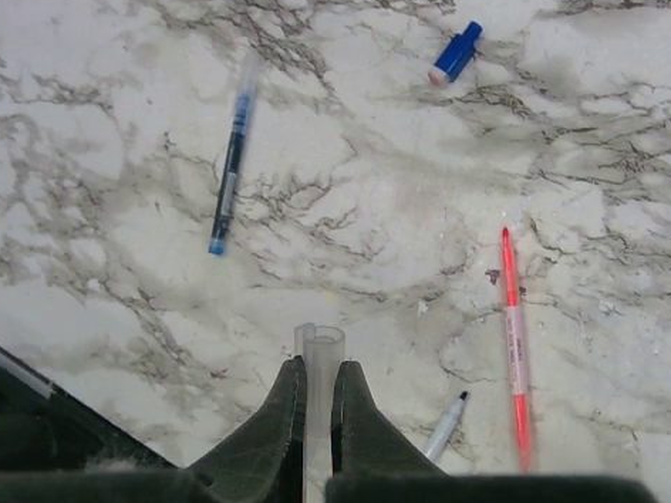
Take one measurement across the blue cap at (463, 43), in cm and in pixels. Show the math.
Real span ≈ 3.3 cm
Endpoints: (444, 71), (477, 25)
Span in the image = √((477 − 444)² + (71 − 25)²) = 57 px
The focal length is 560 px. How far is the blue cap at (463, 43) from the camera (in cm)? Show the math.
Distance from the camera = focal length × real span / span in the image = 560 × 3.3 / 57 = 32.4 cm
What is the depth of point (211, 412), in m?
0.391
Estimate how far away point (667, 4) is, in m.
0.293
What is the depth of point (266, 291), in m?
0.378
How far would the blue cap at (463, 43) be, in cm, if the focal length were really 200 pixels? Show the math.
Distance from the camera = focal length × real span / span in the image = 200 × 3.3 / 57 = 11.6 cm
